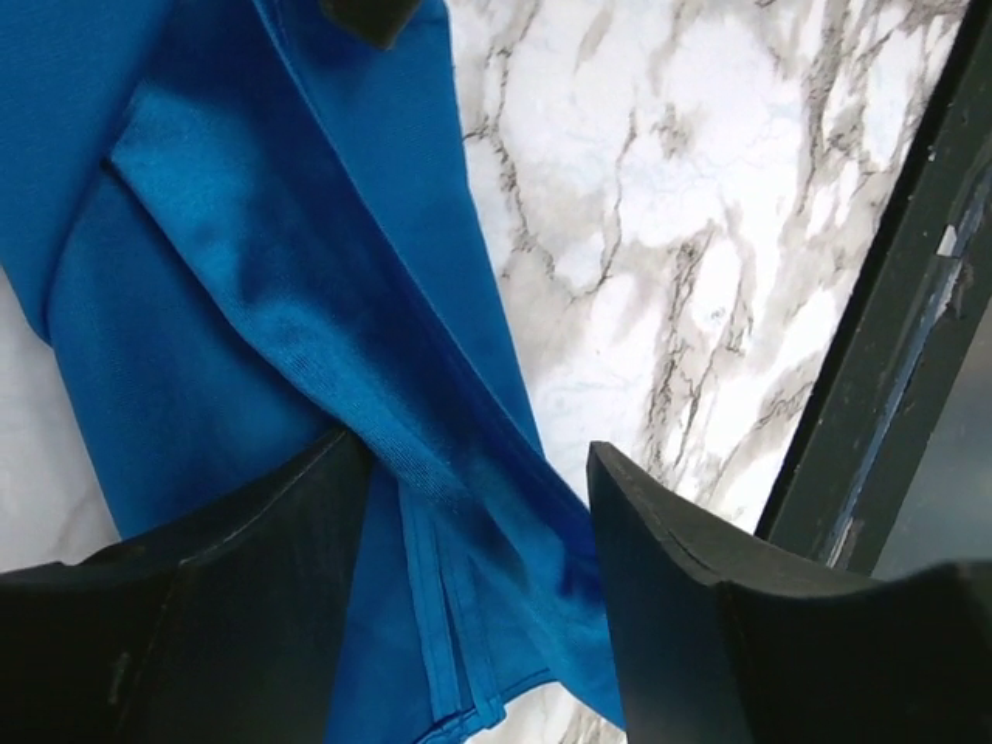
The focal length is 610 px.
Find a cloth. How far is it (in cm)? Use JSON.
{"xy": [242, 251], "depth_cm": 13.2}
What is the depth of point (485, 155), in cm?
16.1
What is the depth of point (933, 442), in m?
0.37
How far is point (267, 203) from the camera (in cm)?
13.4
